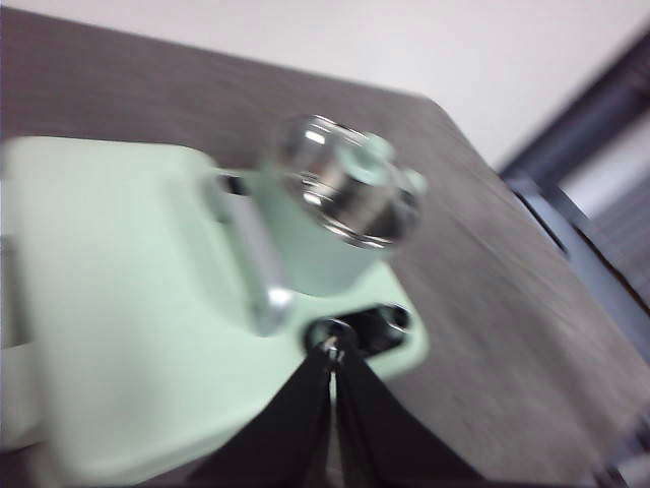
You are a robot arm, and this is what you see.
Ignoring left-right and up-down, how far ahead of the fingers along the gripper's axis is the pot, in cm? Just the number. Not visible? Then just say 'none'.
24.8
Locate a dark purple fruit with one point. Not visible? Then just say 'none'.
none
